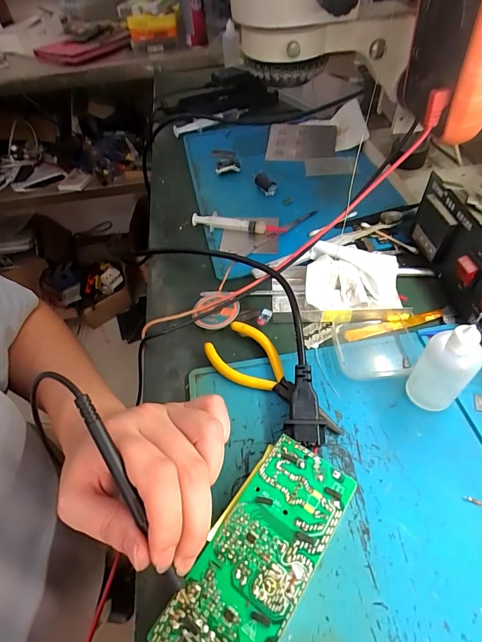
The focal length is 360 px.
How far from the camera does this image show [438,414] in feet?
0.916

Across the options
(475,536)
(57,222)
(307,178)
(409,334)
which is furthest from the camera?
(57,222)

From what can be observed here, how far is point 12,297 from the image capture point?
36.0cm

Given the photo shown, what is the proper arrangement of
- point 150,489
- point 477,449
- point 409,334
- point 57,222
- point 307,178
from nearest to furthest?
point 150,489 < point 477,449 < point 409,334 < point 307,178 < point 57,222

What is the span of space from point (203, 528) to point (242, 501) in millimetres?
44

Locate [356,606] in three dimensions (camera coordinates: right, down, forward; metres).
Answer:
(0.067, 0.166, 0.210)

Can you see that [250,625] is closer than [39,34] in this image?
Yes

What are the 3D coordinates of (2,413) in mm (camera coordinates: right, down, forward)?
(-176, 68, 266)

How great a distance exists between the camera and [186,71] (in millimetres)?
785

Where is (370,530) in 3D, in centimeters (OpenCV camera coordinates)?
(8.3, 13.6, 23.3)

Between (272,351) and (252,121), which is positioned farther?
(252,121)

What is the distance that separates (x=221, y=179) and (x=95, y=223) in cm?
123.2

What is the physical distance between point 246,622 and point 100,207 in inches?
61.52

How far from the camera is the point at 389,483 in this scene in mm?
250

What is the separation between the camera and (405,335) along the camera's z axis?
32.3 centimetres

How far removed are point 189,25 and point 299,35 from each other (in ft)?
2.022

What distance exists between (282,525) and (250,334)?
0.158 meters

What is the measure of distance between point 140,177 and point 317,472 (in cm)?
93.3

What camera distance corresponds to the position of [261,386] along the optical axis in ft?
0.978

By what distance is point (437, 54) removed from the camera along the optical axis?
26.0cm

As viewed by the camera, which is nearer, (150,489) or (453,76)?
(150,489)

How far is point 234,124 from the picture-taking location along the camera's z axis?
23.69 inches

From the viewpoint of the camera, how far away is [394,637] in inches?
7.87
